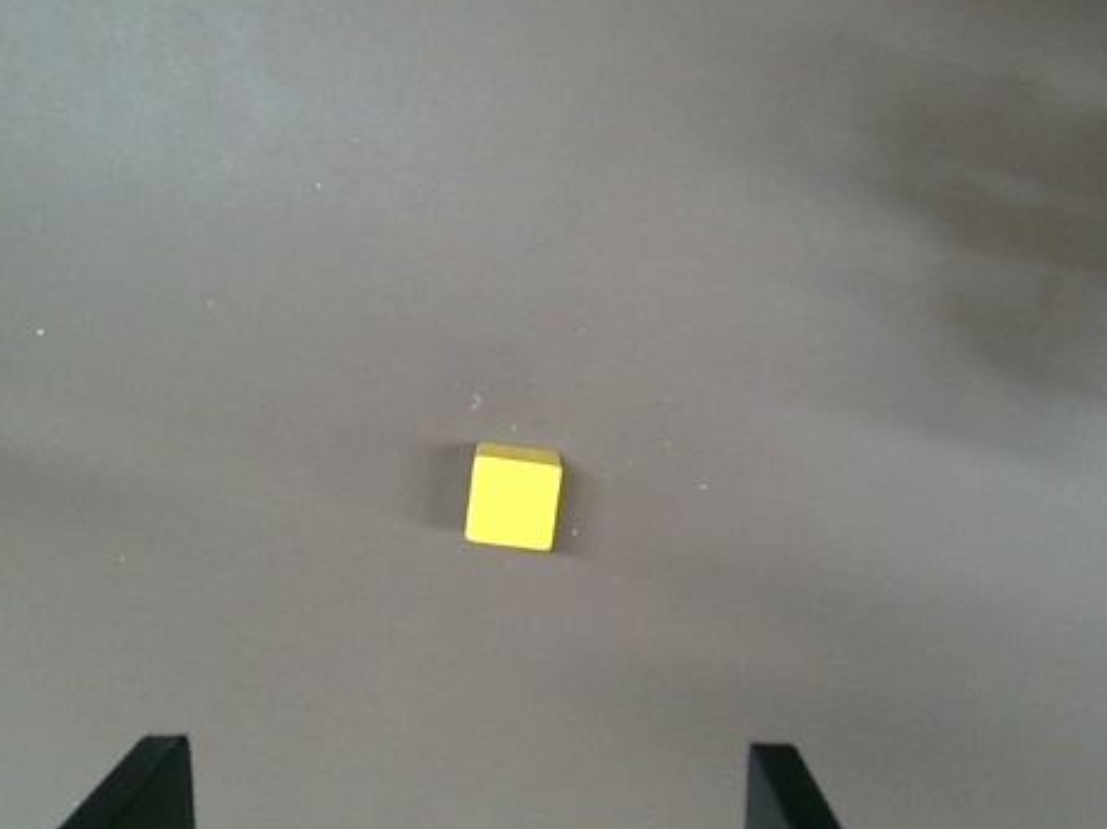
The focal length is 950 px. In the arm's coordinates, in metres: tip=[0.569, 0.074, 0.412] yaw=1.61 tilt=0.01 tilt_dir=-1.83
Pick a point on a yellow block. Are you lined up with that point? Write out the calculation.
Yellow block: at (516, 480)
Spot straight below the gripper: (524, 446)
Error right in the image ≈ -0.004 m
Error up in the image ≈ -0.015 m
Image right, in the arm's axes = (cos(yaw), sin(yaw)) = (cos(1.61), sin(1.61)) = (-0.039, 0.999)
Image up, in the arm's axes = (-sin(yaw), cos(yaw)) = (-0.999, -0.039)
Move = error right · image right + error up · image up = -0.004 · (-0.039, 0.999) + (-0.015) · (-0.999, -0.039) = (0.015, -0.003) m
New position = tip + move = (0.569, 0.074) + (0.015, -0.003) = (0.584, 0.071) m
Length of the move = √(0.015² + (-0.003)²) = 0.015 m
Lined up (within 0.02 m)? 0.015 < 0.02, so yes
